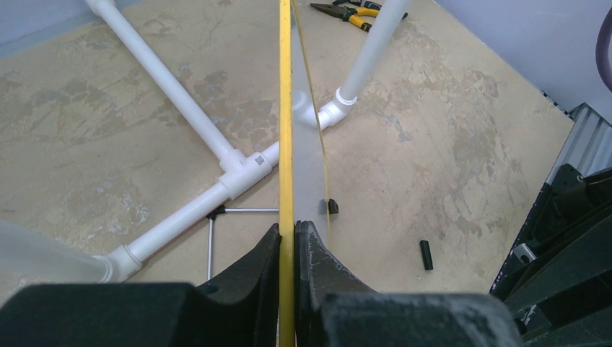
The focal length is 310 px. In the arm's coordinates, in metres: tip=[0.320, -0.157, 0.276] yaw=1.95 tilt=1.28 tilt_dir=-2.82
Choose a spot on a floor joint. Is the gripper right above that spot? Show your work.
Floor joint: pixel (242, 163)
Where the gripper would land: (294, 227)
Gap right in the picture ~ -0.034 m
Gap up in the picture ~ 0.144 m
Picture right, in the arm's axes = (cos(yaw), sin(yaw)) = (cos(1.95), sin(1.95)) = (-0.370, 0.929)
Picture up, in the arm's axes = (-sin(yaw), cos(yaw)) = (-0.929, -0.370)
Move = gap right * picture right + gap up * picture up = -0.034 * (-0.370, 0.929) + 0.144 * (-0.929, -0.370) = (-0.121, -0.085) m
Goal = tip + move = (0.320, -0.157) + (-0.121, -0.085) = (0.199, -0.242) m
Distance to move = sqrt((-0.121)**2 + (-0.085)**2) = 0.148 m
Lined up (within 0.02 m)? 0.148 >= 0.02, so no
